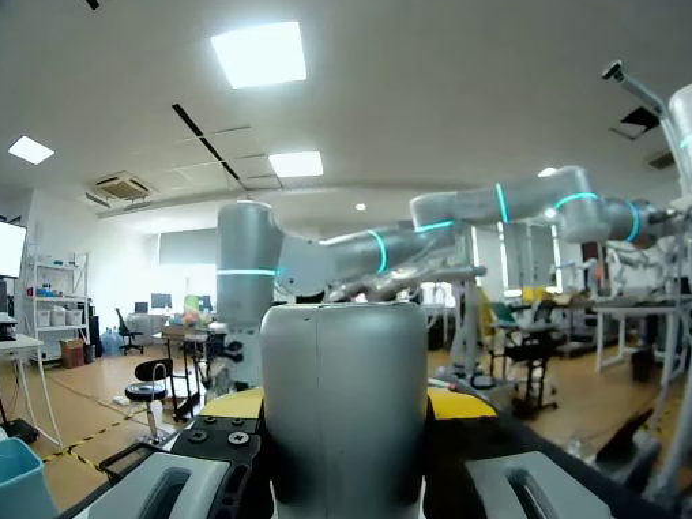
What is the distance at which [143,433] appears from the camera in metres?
1.476

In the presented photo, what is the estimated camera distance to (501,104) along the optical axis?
82.10 inches

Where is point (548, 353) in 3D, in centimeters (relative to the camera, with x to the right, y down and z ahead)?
(176.2, 81.1, 197.1)

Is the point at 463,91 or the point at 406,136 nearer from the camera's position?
the point at 463,91

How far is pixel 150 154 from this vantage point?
2.567m

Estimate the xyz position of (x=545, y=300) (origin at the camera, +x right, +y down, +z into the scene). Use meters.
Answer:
(2.180, 0.434, 2.593)

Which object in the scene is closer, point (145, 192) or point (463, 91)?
point (463, 91)

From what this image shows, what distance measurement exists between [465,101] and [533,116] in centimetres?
79.1

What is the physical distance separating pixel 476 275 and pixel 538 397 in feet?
3.884

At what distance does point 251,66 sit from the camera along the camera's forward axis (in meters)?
1.603

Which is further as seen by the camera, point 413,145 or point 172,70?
point 413,145

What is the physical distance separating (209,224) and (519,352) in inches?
206.32

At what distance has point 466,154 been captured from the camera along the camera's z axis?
122.91 inches

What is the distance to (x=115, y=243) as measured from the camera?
13.464 feet

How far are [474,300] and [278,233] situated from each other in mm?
2153

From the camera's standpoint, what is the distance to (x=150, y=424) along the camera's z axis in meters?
1.378

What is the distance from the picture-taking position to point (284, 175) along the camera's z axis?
3.608 meters
